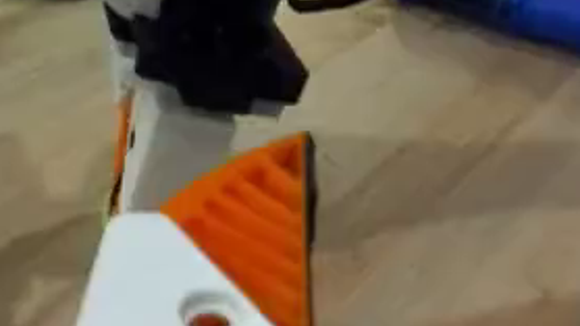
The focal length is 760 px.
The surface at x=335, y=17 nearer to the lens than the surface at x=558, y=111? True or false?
false

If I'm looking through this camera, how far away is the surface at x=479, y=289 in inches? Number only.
14.9

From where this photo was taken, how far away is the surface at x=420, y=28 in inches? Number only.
22.6

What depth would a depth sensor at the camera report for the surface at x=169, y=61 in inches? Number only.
10.7

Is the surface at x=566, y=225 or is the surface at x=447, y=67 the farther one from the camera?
surface at x=447, y=67

